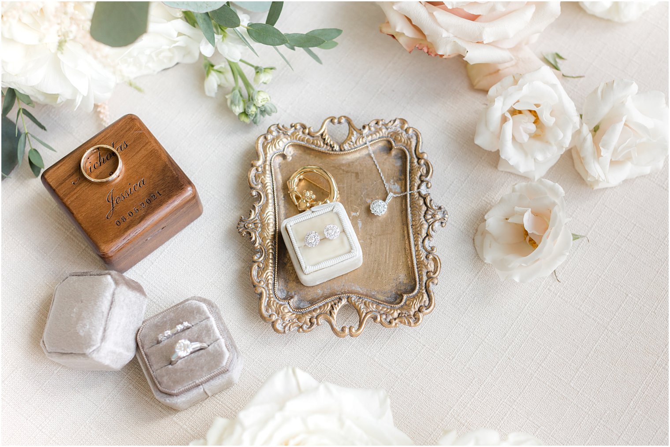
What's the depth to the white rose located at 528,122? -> about 38.1 centimeters
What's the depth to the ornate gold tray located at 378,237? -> about 38.0 centimeters
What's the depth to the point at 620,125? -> about 36.6 centimeters
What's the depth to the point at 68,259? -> about 38.2 centimeters
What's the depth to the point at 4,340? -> about 37.2 centimeters
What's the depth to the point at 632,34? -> about 41.9 centimeters
